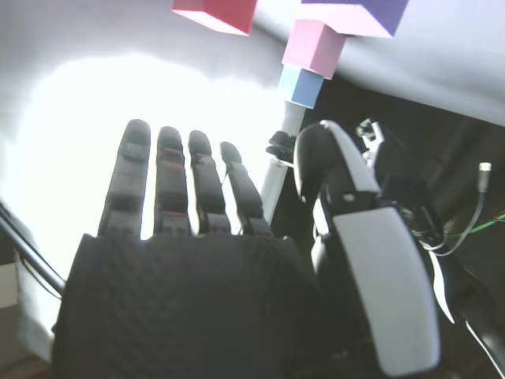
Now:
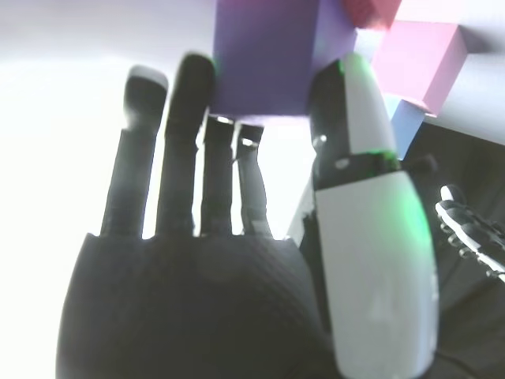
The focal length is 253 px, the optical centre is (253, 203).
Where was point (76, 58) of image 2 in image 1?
[106, 54]
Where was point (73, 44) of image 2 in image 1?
[104, 46]
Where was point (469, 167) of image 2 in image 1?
[418, 129]
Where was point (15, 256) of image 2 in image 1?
[72, 174]
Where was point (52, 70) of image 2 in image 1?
[94, 61]
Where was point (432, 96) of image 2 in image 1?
[318, 65]
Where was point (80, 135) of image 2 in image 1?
[109, 100]
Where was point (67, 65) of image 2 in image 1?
[101, 58]
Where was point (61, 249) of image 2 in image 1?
[98, 174]
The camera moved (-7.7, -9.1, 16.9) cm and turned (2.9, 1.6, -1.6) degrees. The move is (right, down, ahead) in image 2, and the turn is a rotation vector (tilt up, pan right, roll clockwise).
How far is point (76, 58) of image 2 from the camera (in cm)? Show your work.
Same point in image 1: (106, 54)
Lens distortion: too large to triangulate
Depth ≈ 21.0 cm
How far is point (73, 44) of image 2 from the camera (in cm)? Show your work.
Same point in image 1: (104, 46)
Lens distortion: too large to triangulate
Depth ≈ 20.3 cm
